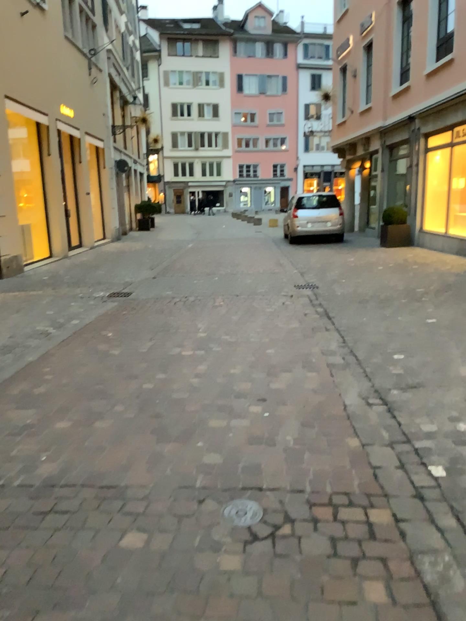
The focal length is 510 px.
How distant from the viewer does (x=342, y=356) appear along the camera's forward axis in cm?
423

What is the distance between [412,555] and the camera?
1.90m

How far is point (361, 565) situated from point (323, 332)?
316 cm

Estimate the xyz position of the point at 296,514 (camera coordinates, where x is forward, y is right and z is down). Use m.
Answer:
(2.14, 0.27, 0.88)

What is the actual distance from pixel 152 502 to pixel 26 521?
0.52 meters

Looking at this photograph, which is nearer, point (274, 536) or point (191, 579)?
point (191, 579)

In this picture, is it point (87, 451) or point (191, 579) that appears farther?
point (87, 451)

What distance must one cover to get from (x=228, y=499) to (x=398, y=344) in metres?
2.68

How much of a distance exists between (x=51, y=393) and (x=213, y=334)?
1.72 meters

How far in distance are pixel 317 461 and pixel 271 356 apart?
5.64 feet

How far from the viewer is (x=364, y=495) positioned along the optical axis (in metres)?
2.29

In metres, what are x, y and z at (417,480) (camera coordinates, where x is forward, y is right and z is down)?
(2.41, 0.87, 0.83)

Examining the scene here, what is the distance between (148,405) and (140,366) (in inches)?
32.0

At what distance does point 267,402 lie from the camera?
11.0 feet

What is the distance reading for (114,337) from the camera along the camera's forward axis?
4.95 m

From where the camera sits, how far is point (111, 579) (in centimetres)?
177

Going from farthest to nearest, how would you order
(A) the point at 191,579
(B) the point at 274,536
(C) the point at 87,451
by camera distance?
(C) the point at 87,451 > (B) the point at 274,536 > (A) the point at 191,579

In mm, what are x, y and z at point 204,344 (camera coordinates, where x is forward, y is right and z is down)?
(4625, -254, 369)

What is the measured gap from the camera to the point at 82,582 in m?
1.77

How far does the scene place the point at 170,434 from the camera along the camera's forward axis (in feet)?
9.53

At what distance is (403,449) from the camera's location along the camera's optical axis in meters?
2.71

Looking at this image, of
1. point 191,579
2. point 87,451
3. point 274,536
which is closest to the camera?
point 191,579
